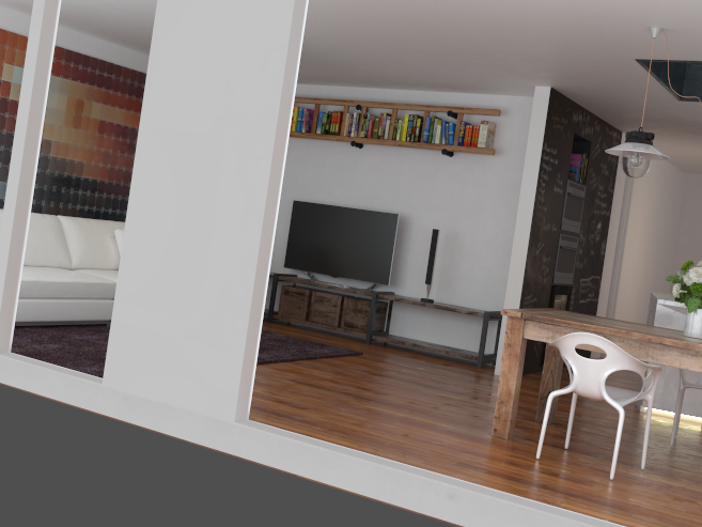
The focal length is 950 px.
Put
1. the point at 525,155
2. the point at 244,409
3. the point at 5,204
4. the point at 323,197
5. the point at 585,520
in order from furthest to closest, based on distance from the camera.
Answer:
1. the point at 323,197
2. the point at 525,155
3. the point at 5,204
4. the point at 244,409
5. the point at 585,520

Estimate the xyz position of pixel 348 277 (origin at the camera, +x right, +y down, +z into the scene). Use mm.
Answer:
(-23, 136, 9390)

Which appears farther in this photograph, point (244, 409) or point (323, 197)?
point (323, 197)

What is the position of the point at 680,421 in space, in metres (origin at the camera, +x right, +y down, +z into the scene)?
(2.43, 1.17, 7.12)

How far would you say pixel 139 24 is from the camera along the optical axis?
307 inches

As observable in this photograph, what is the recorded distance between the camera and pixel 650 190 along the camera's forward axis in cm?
1169

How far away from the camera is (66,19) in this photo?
807 cm

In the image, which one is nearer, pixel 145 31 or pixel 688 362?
pixel 688 362

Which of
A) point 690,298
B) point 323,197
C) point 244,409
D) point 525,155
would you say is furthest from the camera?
point 323,197

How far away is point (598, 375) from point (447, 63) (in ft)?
11.6

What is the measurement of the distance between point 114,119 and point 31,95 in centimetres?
441

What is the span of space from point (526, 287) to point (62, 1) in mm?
4482

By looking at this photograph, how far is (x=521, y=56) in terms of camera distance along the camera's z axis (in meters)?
6.96

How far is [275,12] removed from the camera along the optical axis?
162 inches

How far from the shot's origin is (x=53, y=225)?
774 centimetres

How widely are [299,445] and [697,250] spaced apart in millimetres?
10543

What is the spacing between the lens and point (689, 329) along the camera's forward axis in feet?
17.7

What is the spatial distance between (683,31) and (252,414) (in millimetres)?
3357

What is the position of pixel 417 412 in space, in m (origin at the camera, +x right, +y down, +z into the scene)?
(0.41, 0.92, 5.94)

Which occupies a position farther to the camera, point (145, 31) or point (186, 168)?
point (145, 31)

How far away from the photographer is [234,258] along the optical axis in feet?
13.7

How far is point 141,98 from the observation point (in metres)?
9.45

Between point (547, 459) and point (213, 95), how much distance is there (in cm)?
261
